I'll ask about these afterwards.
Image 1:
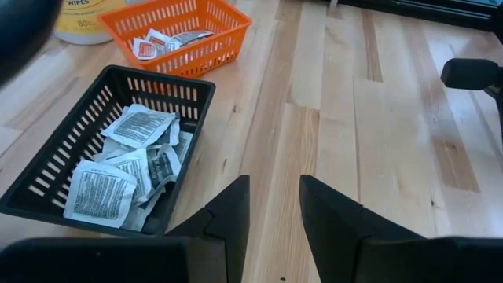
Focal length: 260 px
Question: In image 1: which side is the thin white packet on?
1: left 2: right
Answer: 1

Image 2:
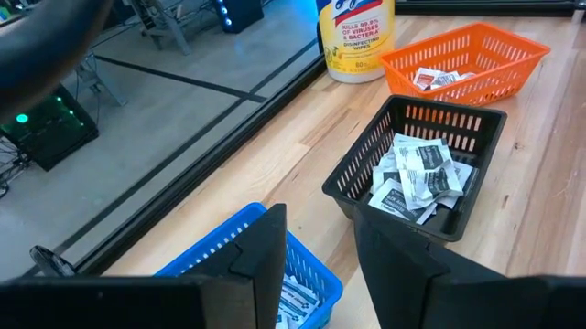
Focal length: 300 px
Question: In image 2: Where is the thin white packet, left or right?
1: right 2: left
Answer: 1

